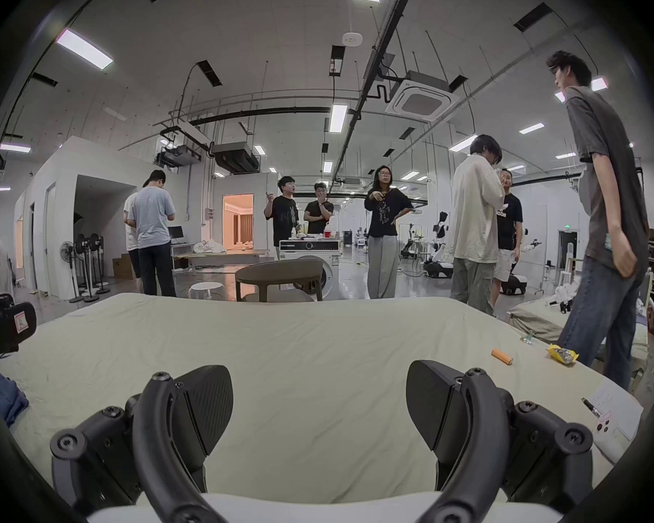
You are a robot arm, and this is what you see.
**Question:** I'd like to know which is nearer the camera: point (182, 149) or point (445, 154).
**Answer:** point (182, 149)

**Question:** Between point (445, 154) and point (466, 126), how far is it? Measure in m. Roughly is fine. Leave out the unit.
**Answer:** 1.6

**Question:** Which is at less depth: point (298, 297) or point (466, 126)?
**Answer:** point (298, 297)

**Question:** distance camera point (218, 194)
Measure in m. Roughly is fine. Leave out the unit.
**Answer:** 6.5

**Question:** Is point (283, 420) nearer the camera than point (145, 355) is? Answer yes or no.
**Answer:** Yes

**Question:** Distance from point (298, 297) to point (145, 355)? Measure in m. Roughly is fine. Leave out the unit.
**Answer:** 1.1

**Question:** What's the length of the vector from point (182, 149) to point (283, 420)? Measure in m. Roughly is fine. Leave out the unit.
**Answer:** 6.8

